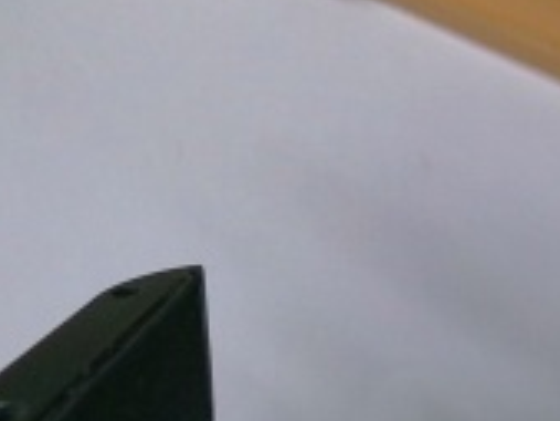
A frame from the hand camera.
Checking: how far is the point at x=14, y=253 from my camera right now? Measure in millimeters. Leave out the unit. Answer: 189
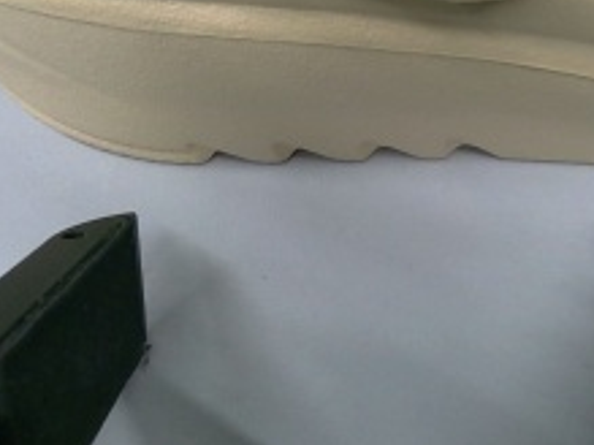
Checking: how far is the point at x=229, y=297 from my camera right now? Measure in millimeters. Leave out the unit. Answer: 105
